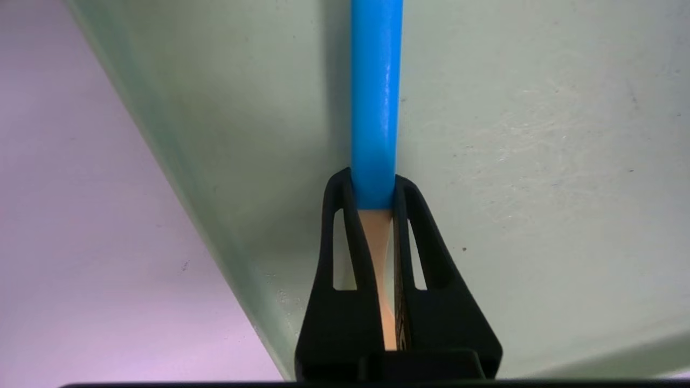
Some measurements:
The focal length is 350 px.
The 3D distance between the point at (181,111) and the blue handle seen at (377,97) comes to 67mm.
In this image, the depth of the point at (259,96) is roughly 115mm.
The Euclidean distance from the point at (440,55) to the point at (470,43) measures 10mm.
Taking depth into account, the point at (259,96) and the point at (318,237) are 56mm apart.
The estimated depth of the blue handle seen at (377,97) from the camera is 126mm.
